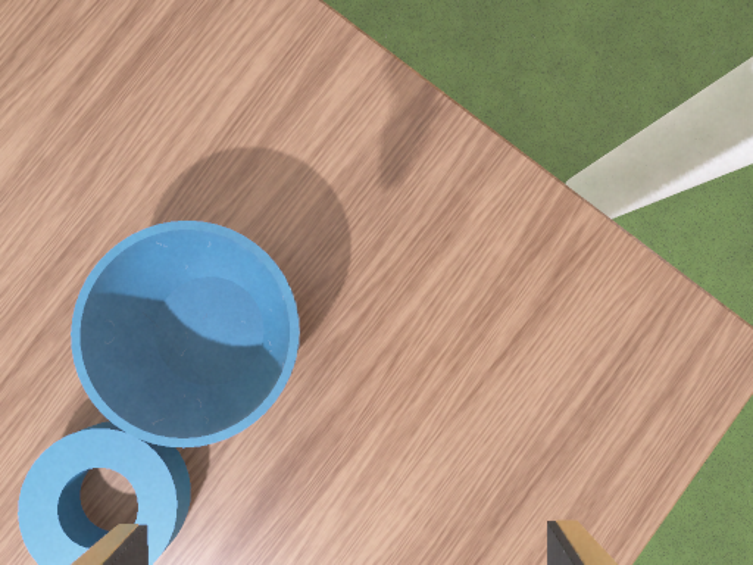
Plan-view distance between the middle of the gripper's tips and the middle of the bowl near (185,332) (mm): 81
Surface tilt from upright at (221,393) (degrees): 41
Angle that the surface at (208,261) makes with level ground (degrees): 53
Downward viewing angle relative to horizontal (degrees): 86
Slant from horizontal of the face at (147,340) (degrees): 46
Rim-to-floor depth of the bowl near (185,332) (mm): 35
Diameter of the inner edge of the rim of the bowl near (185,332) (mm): 79
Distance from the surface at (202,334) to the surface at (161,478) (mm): 61
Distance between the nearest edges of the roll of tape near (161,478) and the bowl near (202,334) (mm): 9
